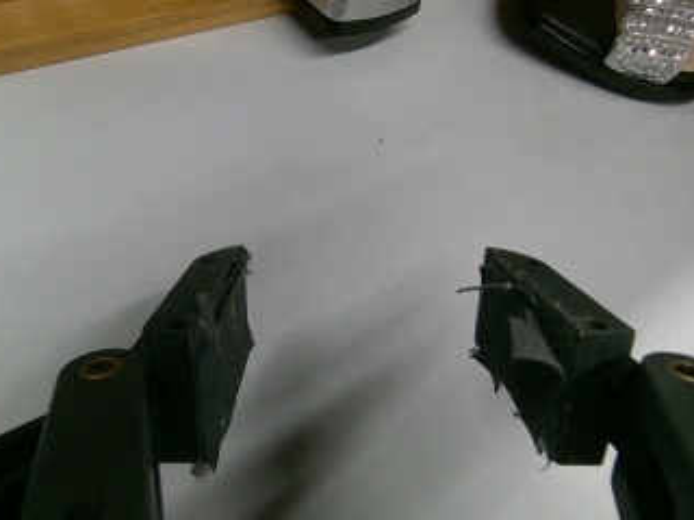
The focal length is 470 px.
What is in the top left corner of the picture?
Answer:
It is part of a light brown wooden item, such as a board or rack.
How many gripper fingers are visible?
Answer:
Two gripper fingers are visible.
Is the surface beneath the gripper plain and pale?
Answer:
Yes, it is.
distance camera the glittery strap at 656,42
Report lengths in centimeters. Reply in plain English.
Answer:
From where the picture was taken, the glittery strap at 656,42 is about 20.2 centimeters away.
Roughly how much farther back than pixel 590,386 is pixel 196,224, in centimeters? Reply in plain English.
Answer:
The range offset of pixel 196,224 beyond pixel 590,386 is 6.3 centimeters.
